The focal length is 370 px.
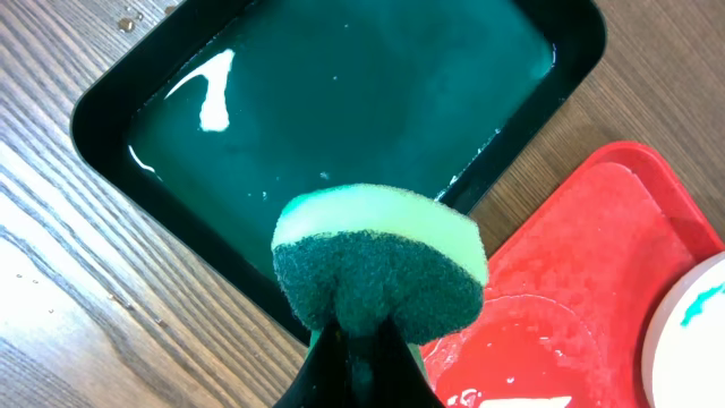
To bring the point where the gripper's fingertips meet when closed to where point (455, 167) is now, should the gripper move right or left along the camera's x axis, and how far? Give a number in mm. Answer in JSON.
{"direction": "right", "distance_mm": 64}

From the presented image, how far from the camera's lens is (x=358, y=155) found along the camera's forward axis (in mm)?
239

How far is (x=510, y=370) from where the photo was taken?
0.266m

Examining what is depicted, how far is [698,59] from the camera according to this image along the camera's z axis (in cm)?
29.5

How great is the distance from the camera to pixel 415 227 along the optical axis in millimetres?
77

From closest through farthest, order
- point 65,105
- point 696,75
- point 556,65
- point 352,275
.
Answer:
point 352,275 → point 65,105 → point 556,65 → point 696,75

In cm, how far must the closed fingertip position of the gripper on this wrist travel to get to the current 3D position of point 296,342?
15.8

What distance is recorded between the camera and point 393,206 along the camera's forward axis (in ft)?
0.255

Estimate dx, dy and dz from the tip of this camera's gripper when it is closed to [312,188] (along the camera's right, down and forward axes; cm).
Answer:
(-3.1, -4.4, 13.9)

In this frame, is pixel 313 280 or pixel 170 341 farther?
pixel 170 341

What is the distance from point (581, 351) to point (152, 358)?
0.300 meters

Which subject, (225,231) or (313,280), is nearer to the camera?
(313,280)

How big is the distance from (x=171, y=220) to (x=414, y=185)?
147 mm

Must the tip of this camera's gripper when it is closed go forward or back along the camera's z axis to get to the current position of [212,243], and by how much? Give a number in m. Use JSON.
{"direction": "forward", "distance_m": 0.121}

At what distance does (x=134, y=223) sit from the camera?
21.6cm

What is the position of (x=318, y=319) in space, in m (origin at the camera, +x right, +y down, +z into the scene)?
(-0.011, 0.028, 0.090)

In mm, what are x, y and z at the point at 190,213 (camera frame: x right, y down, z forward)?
(-103, 5, 219)

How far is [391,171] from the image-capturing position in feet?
0.797

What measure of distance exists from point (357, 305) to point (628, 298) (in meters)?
0.294

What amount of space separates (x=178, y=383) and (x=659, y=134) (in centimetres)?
39.2

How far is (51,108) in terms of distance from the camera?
0.206m

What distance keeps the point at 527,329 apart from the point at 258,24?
277 mm

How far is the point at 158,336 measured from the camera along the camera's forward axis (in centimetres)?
22.1

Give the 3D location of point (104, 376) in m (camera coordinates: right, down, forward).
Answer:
(-0.153, 0.102, 0.216)

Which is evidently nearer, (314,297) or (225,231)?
(314,297)

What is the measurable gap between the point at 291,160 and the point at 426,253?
16.8 cm

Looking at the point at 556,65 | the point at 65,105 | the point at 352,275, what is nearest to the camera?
the point at 352,275
